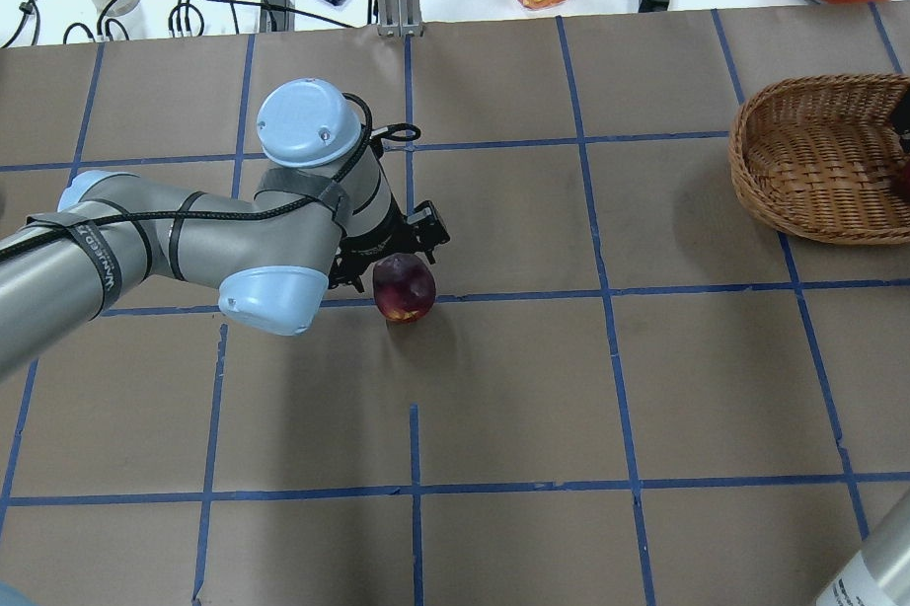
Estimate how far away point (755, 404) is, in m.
0.805
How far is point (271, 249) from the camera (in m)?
0.517
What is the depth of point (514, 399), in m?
0.826
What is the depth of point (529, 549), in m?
0.751
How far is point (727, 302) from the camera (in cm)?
86.0
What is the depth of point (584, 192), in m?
0.938
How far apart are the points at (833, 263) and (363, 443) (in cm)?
63.2
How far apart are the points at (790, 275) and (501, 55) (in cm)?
51.0
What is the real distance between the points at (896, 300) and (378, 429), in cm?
65.7
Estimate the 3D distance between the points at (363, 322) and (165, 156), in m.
0.398
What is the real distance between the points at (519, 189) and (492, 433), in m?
0.345
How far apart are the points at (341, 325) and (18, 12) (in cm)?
90.8
